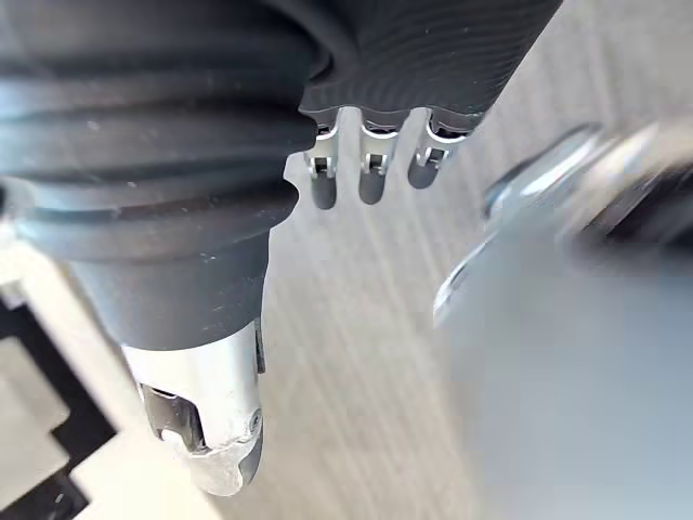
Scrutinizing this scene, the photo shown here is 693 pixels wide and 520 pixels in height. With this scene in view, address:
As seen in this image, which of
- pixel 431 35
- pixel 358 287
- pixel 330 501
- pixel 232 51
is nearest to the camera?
pixel 232 51

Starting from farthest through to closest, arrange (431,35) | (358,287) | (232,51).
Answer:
(358,287) → (431,35) → (232,51)

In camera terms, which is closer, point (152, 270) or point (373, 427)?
point (152, 270)

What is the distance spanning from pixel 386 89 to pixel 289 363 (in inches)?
30.69

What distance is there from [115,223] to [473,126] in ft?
0.405

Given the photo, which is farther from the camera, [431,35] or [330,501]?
[330,501]

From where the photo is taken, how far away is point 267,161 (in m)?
0.057

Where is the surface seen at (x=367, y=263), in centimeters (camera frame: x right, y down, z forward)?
(5.5, -1.7, 60.7)

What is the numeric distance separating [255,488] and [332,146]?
1.301 metres

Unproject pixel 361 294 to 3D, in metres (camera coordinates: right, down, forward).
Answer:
(0.046, 0.041, 0.640)

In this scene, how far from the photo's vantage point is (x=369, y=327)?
2.185ft

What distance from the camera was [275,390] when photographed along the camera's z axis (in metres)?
0.868

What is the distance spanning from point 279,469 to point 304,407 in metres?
0.322

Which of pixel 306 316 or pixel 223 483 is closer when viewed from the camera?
pixel 223 483

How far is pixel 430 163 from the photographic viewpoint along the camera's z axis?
0.167 meters

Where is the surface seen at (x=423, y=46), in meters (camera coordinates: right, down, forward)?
(0.019, -0.049, 0.071)

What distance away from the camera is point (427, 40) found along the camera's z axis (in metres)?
0.069

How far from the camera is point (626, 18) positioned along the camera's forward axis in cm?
35.7

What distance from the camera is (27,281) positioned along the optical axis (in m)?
0.941

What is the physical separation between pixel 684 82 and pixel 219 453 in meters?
0.569

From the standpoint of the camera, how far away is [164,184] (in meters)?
0.048

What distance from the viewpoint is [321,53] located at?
62 millimetres

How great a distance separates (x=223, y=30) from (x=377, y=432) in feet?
2.806
